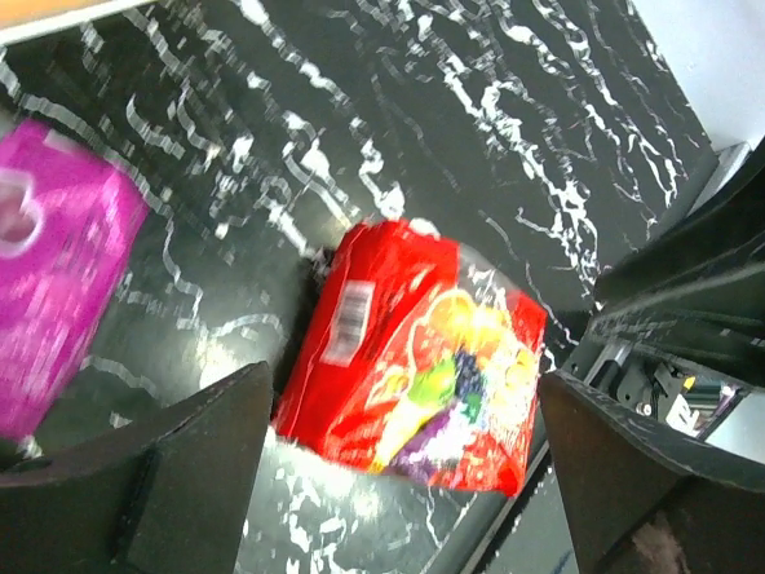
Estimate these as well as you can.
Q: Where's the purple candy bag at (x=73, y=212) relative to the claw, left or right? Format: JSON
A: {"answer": "left"}
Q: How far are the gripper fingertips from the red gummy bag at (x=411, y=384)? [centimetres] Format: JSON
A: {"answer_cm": 13.3}
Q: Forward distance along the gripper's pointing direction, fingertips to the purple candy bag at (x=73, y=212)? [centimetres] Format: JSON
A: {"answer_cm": 9.5}
